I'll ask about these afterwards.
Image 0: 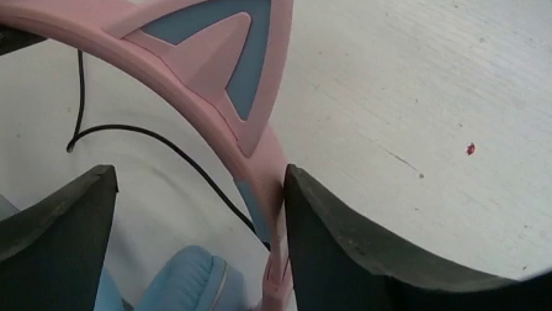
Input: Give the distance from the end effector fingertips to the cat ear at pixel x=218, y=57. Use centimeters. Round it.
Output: Around 4 cm.
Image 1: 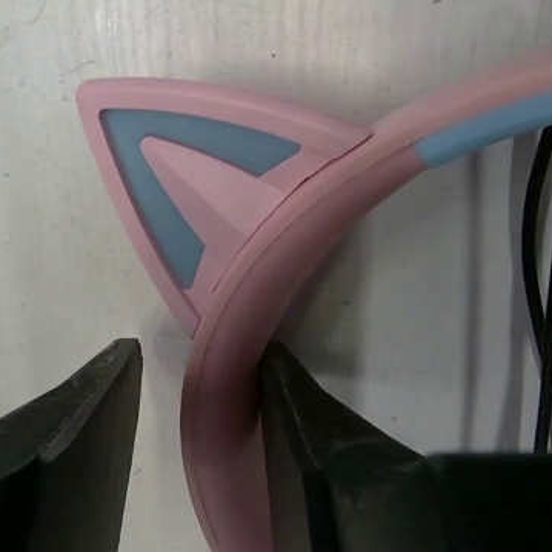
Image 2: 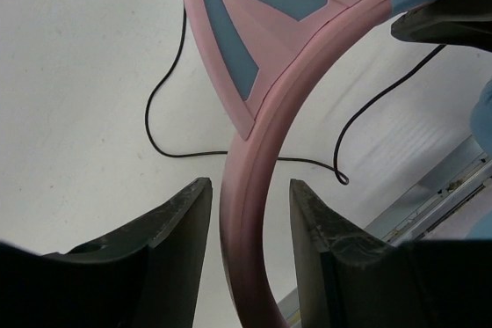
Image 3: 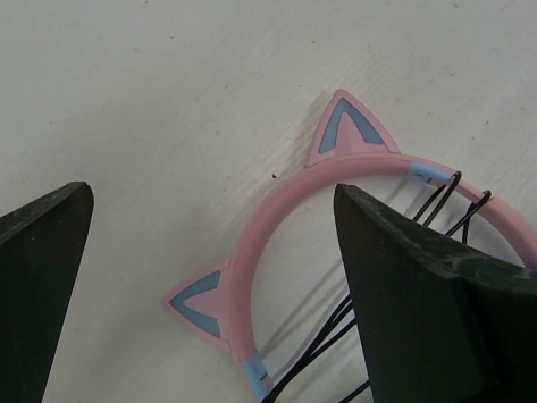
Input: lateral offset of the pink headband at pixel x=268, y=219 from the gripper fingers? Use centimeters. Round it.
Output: 3 cm right.
